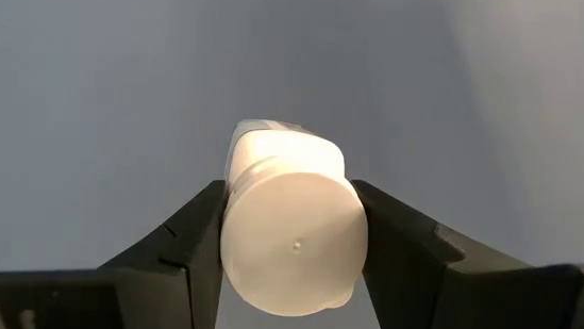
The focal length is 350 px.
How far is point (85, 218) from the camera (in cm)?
20.7
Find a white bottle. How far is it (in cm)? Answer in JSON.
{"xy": [294, 239], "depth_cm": 8.6}
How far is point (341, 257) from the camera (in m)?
0.088
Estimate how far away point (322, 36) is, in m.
0.262
